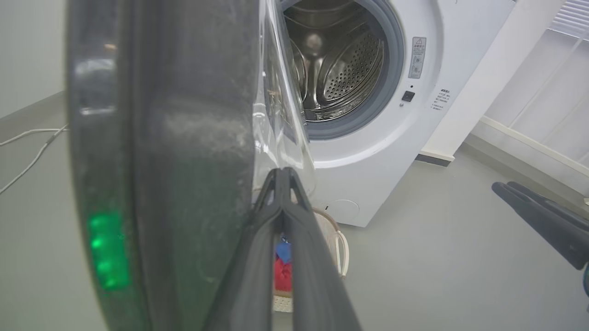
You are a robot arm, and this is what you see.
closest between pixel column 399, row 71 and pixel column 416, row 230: pixel column 399, row 71
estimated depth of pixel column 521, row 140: 1508 mm
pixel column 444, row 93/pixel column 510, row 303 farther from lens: pixel column 510, row 303
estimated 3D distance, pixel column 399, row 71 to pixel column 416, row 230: 650 mm
